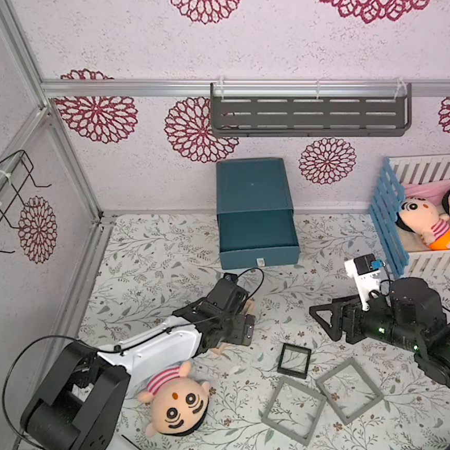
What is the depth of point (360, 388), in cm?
88.8
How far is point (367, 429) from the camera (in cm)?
83.1
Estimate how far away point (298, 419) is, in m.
0.84
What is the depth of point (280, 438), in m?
0.82
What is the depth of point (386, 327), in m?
0.62
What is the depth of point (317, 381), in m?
0.89
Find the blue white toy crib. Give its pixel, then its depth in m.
(431, 213), 1.038 m
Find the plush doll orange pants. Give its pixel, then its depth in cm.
(419, 216), 104.9 cm
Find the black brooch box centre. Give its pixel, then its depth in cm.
(294, 360), 93.0 cm
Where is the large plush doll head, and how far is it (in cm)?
(179, 408), 76.7 cm
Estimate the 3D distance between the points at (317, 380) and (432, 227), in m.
0.52
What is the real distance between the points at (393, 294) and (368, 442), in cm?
42.2
